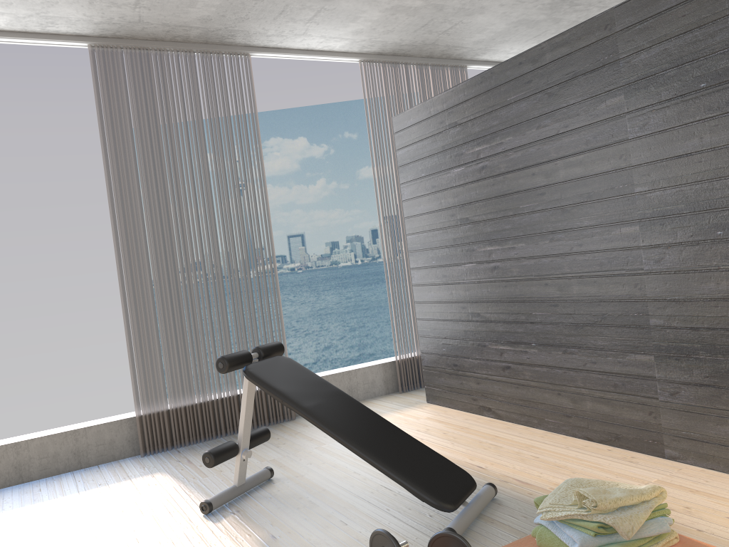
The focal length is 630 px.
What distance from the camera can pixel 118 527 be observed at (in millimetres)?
2975

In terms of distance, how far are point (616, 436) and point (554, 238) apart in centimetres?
108

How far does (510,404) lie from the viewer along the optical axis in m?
3.91

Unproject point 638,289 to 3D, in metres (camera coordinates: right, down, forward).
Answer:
(1.31, 0.08, 3.01)

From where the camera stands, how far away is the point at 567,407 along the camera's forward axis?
350 cm

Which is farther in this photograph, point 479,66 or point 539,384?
point 479,66

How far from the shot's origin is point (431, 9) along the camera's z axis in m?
4.34

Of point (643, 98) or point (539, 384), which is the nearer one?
point (643, 98)

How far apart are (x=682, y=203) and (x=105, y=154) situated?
11.2 ft

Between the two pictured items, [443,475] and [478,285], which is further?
[478,285]

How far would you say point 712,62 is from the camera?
2.58 meters

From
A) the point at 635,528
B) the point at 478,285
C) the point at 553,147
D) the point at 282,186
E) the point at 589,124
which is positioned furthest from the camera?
the point at 282,186

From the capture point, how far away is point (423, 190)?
4442 mm

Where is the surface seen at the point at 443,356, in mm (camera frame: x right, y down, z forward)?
(561, 586, 4462)

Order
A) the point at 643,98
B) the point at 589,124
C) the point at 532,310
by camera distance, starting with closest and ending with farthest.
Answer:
1. the point at 643,98
2. the point at 589,124
3. the point at 532,310

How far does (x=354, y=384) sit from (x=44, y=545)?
259 centimetres

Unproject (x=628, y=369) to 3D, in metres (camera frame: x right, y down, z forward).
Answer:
(1.30, 0.47, 3.11)

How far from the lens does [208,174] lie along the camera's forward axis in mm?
4465

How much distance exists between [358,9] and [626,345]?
271cm

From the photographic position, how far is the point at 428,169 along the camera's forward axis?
4360mm

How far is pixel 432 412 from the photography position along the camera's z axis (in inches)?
174

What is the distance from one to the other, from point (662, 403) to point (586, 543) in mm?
1151

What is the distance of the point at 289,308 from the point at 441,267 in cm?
3007
